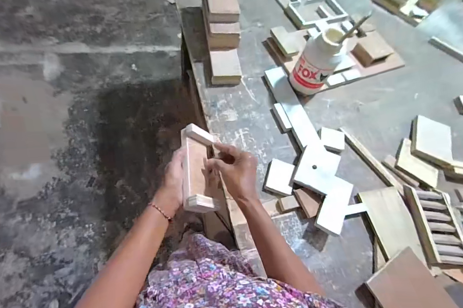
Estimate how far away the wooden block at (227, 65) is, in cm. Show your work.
Edges: (225, 50), (225, 85)
True size ≈ 9.9 cm
Size in pixels = 85 - 50 = 35 px
Focal length ≈ 230 px
Depth = focal length · true size / size in pixels = 230 · 9.9 / 35 = 65.1 cm
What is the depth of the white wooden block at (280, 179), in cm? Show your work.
Edges: (284, 161), (276, 194)
True size ≈ 7.9 cm
Size in pixels = √((284 - 276)² + (194 - 161)²) = 34 px
Depth = focal length · true size / size in pixels = 230 · 7.9 / 34 = 53.4 cm
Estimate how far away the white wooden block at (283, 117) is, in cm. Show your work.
Edges: (275, 103), (288, 131)
True size ≈ 8.4 cm
Size in pixels = √((288 - 275)² + (131 - 103)²) = 31 px
Depth = focal length · true size / size in pixels = 230 · 8.4 / 31 = 62.3 cm
